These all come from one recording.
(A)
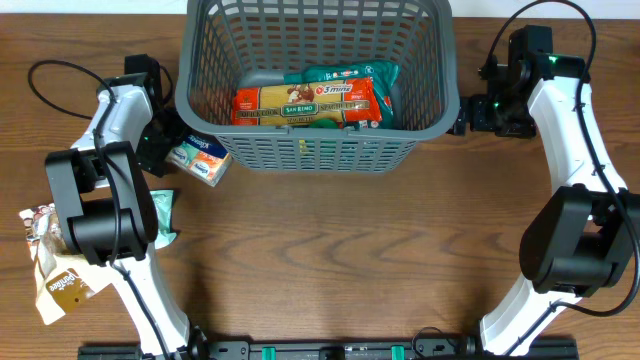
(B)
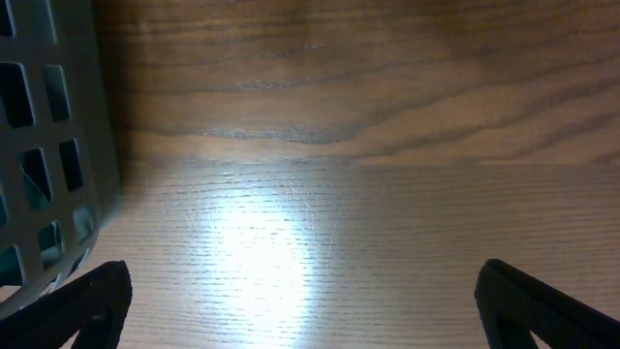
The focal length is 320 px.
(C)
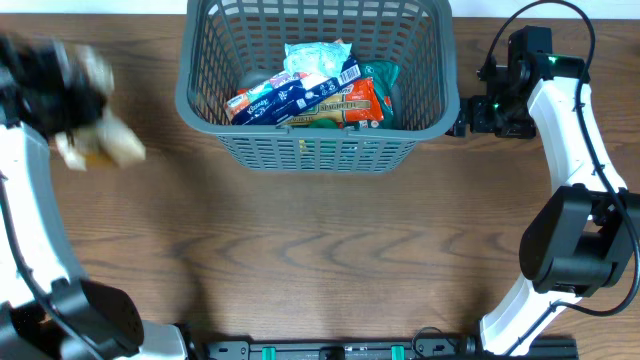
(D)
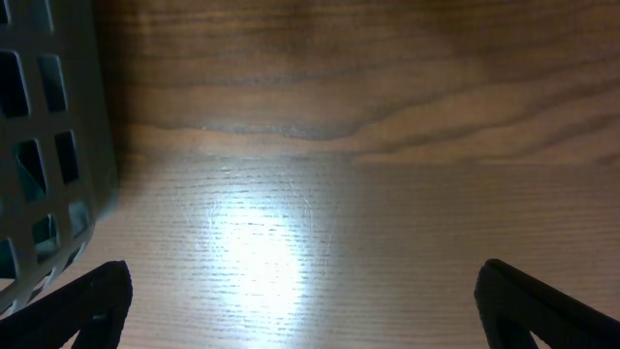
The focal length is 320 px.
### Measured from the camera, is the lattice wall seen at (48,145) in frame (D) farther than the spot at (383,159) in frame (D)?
No.

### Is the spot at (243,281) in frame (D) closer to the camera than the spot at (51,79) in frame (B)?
No.

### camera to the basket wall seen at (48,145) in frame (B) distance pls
14.5 centimetres.

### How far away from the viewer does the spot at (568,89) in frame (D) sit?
17.7 centimetres.

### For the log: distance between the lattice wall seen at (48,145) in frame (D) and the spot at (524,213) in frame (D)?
26.8 centimetres.

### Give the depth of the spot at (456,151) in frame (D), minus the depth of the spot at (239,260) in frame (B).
-3.5 centimetres.

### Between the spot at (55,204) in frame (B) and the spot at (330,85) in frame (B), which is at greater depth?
The spot at (330,85) in frame (B).

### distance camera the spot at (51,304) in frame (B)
6.7 centimetres.

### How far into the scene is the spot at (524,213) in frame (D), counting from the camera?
20.0 centimetres.

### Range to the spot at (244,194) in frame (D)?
21.2 centimetres.

